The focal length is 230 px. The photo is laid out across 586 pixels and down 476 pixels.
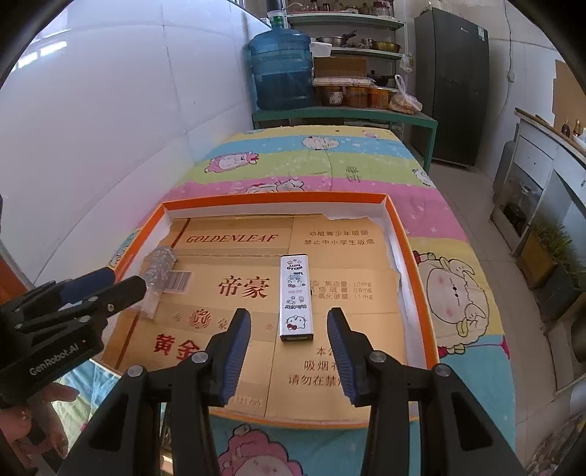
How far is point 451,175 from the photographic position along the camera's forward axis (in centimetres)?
142.2

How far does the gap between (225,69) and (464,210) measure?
1481mm

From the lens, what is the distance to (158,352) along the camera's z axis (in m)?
0.162

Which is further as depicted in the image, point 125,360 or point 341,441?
point 125,360

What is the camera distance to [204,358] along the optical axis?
7.5cm

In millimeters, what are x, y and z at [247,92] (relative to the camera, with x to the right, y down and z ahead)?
(-178, -679, 737)

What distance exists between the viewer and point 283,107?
807mm

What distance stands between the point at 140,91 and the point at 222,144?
318 mm

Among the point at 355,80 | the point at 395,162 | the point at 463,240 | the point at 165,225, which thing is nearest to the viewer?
the point at 463,240

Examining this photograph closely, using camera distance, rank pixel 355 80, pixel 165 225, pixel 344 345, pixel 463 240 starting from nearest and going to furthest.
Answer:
pixel 344 345 < pixel 463 240 < pixel 165 225 < pixel 355 80

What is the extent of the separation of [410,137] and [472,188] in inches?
33.53

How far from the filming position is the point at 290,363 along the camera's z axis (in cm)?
15.3

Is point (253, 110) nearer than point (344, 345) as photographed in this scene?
No

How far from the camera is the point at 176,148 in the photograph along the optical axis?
15.99 inches

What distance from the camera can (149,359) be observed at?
0.156m

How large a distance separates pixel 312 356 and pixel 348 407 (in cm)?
4.8

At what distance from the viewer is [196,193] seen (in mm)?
350

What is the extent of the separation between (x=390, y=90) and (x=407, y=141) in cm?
138.3

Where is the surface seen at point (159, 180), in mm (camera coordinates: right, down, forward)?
(-258, -149, 372)

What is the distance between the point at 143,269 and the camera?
0.759 feet

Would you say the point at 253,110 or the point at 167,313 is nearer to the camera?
the point at 167,313

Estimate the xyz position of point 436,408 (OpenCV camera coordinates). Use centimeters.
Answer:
(4.7, 4.9, 4.8)

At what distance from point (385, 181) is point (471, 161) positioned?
6.716 feet
